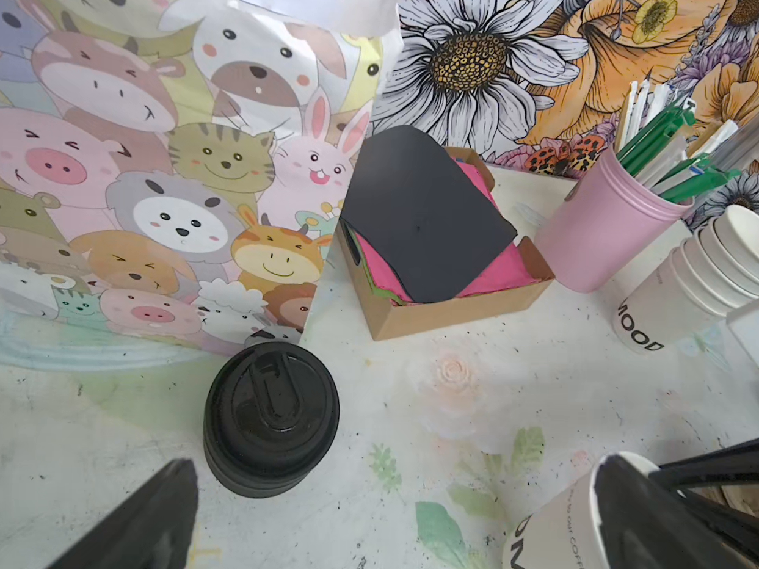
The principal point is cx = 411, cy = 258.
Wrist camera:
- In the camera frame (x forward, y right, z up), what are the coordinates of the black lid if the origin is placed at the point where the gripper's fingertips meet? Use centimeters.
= (16.4, -8.2, -4.7)
